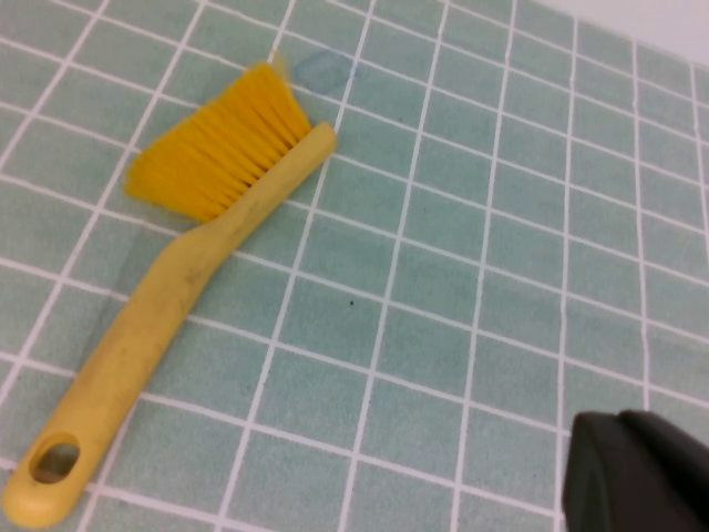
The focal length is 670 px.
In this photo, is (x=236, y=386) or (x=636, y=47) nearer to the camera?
(x=236, y=386)

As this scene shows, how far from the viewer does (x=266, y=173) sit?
322 millimetres

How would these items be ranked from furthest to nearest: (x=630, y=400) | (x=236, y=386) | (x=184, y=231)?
(x=630, y=400) → (x=184, y=231) → (x=236, y=386)

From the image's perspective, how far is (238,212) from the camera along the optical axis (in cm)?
30.7

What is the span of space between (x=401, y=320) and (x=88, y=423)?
147 mm

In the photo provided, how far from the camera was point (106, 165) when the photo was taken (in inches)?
12.66

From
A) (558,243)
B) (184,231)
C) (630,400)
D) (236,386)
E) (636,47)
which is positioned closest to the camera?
(236,386)

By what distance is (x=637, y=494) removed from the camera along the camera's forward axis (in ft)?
0.29

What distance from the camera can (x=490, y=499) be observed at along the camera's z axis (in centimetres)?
29.6

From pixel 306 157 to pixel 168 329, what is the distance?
113 millimetres

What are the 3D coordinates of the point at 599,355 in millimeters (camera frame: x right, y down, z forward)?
(128, 38, 348)

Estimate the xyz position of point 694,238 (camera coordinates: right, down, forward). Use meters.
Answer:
(0.206, -0.025, 0.408)

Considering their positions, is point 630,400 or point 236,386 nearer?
point 236,386

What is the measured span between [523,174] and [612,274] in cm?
7.6

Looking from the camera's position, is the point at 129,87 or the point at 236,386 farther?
the point at 129,87

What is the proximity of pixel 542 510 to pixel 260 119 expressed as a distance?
0.748 feet

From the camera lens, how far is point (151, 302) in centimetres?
27.5

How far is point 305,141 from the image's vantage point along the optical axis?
33.7cm

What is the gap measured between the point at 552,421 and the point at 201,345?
168 millimetres

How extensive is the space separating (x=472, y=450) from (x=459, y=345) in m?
0.05

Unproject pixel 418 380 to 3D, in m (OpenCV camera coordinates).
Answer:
(0.031, 0.046, 0.313)

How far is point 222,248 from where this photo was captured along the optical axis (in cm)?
30.0

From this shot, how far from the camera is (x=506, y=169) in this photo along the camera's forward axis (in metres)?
0.39
